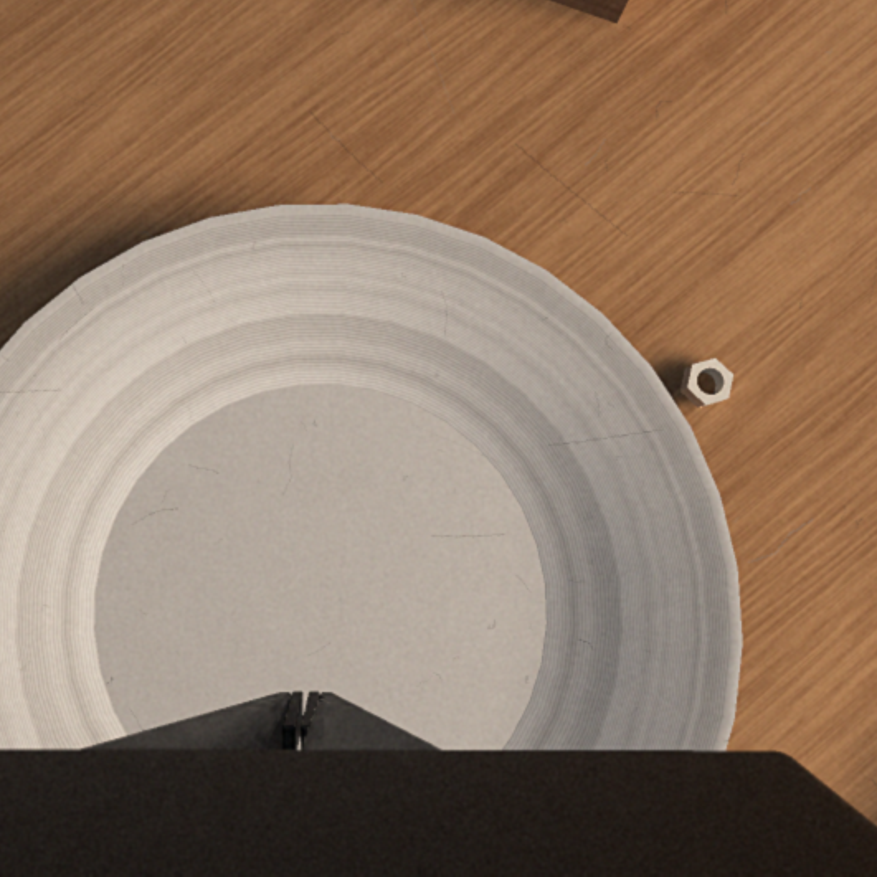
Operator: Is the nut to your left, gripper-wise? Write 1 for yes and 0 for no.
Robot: 0
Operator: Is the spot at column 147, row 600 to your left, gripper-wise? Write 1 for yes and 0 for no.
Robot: 1
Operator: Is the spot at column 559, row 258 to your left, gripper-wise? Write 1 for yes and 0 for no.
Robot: 0
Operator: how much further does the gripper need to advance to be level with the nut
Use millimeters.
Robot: 139 mm
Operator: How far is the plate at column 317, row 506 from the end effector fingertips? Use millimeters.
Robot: 134 mm
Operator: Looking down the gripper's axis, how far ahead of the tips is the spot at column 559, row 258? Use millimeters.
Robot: 149 mm
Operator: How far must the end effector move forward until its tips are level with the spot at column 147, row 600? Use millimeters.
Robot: 128 mm
